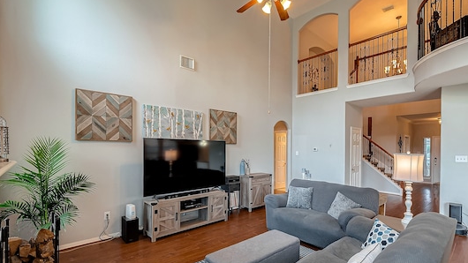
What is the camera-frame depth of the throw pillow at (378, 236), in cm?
207.8
